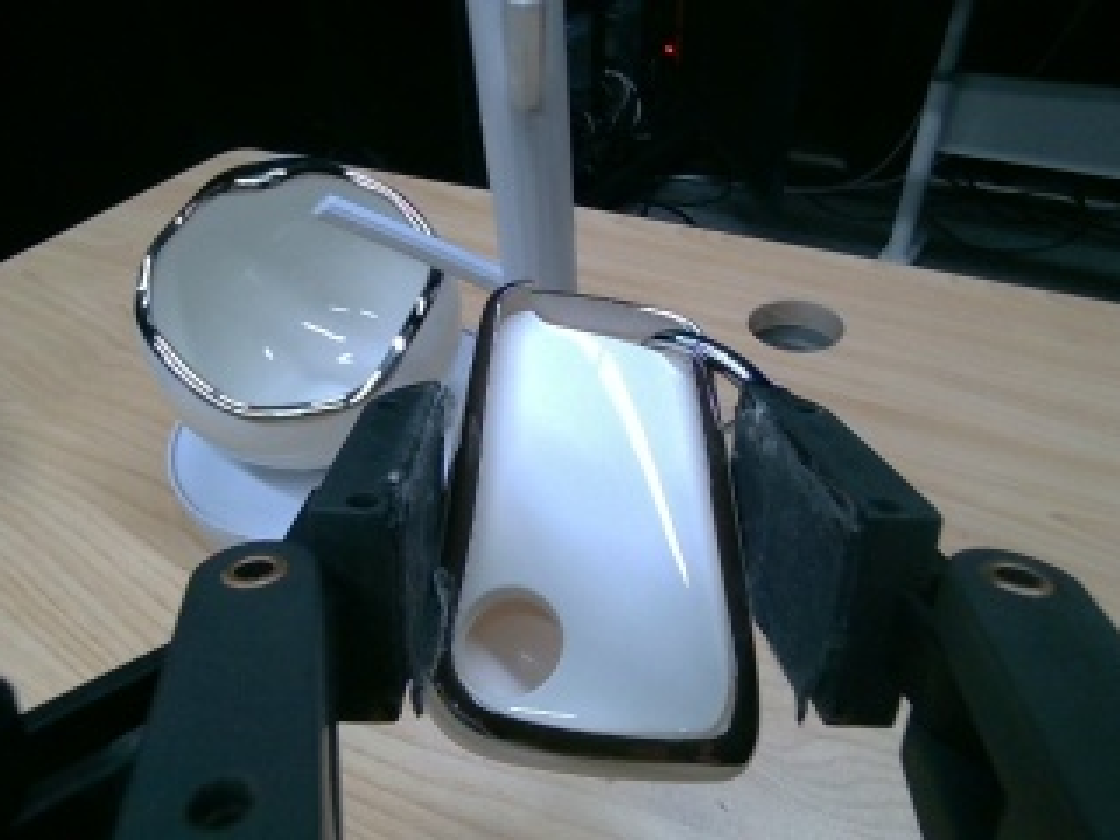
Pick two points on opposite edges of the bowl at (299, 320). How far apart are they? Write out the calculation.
Real size ~ 12.5 cm
Opposite edges: (170, 397), (416, 211)
Apparent size = sqrt((416 - 170)**2 + (397 - 211)**2) = 308 px
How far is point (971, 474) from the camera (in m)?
0.32
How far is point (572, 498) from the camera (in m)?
0.09
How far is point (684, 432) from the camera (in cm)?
9.4
